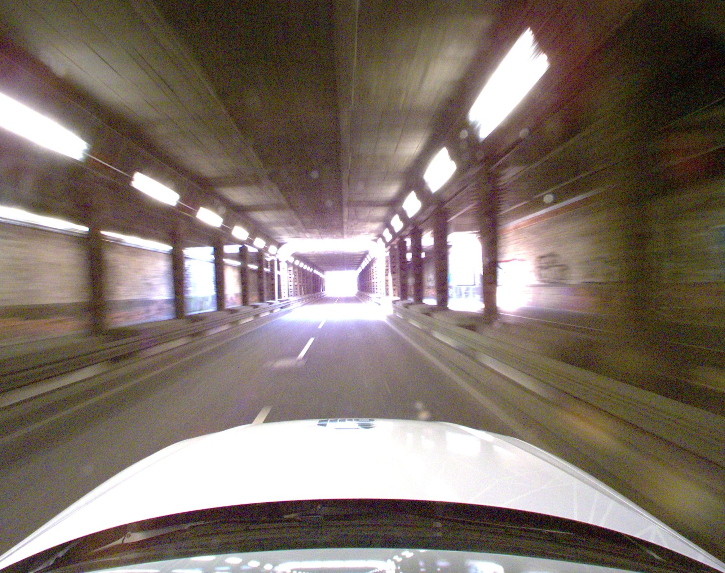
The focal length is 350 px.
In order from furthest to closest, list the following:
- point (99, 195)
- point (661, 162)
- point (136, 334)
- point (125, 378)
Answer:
point (136, 334), point (99, 195), point (125, 378), point (661, 162)

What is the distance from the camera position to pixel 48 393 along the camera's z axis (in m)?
4.80

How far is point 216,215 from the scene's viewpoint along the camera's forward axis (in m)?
12.0

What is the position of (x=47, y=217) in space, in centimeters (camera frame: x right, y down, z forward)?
(-1190, -255, 1245)

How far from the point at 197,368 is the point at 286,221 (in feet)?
35.0

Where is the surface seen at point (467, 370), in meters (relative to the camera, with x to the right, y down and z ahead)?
(1.70, 1.35, 5.84)

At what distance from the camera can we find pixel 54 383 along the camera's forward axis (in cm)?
497

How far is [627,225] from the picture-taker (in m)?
3.43

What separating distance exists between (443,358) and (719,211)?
773 centimetres

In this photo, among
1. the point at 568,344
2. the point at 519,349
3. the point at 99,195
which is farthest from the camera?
the point at 99,195

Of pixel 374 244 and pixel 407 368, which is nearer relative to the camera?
pixel 407 368

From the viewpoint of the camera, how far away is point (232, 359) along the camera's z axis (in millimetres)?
7902

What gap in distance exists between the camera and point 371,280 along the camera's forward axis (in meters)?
38.9

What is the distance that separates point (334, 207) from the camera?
14.2 meters

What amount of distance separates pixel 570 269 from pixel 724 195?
5.94 meters

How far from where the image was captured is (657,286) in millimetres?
3427

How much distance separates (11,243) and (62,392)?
9797mm

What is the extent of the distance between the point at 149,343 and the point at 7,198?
781cm

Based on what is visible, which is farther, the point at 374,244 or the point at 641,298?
the point at 374,244

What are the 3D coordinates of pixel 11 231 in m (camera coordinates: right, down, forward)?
(-11.66, -1.80, 10.87)

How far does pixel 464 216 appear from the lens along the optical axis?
1748 cm

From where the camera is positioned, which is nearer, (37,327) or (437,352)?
(437,352)

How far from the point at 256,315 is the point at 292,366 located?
11.5m
